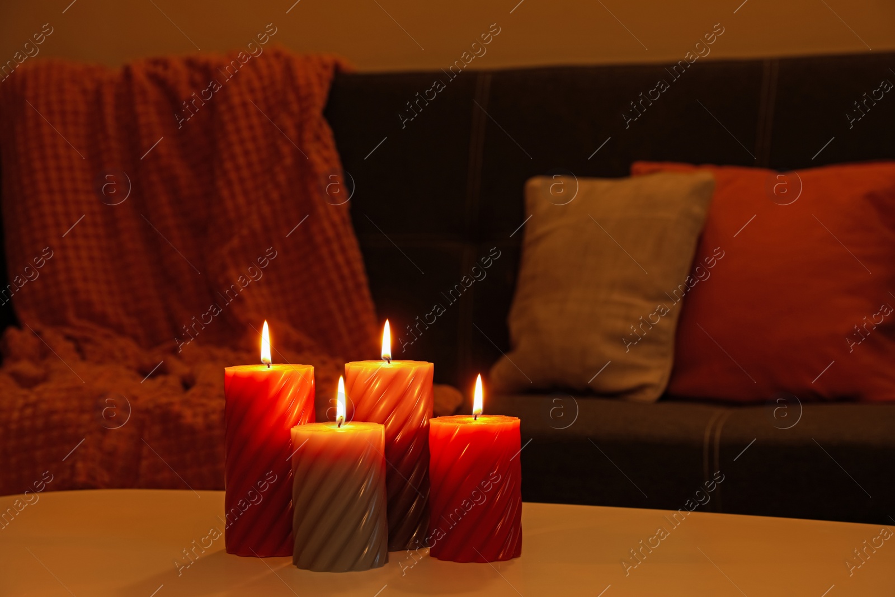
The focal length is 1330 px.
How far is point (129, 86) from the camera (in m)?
2.368
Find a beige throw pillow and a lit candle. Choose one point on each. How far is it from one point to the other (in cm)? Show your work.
Beige throw pillow: at (602, 283), depth: about 200.1 cm
Lit candle: at (262, 450), depth: about 111.2 cm
Offset across the image: about 41.4 cm
Depth offset = 200.1 - 111.2 = 88.9 cm
Straight-line distance = sqrt(offset across the image^2 + depth offset^2) = sqrt(41.4^2 + 88.9^2) = 98.1 cm
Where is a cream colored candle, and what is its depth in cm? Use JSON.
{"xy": [338, 494], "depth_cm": 106.9}
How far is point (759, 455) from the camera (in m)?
1.672
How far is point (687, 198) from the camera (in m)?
2.016
